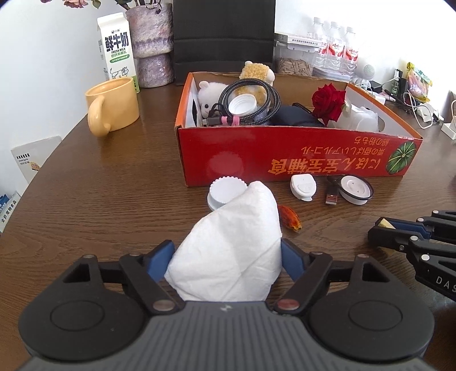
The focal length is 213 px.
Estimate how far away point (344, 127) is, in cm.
25.3
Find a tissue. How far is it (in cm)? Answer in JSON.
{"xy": [228, 256], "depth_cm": 13.6}
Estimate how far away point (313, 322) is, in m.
0.049
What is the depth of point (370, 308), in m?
0.048
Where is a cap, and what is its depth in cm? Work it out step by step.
Position in the image: (226, 192)
Edges: (207, 200), (241, 179)
Apparent size = √((241 - 207)² + (200 - 179)²) = 40 px
Actual size ≈ 3.7 cm
Distance from the camera = focal length × actual size / apparent size = 213 × 3.7 / 40 = 19.7 cm
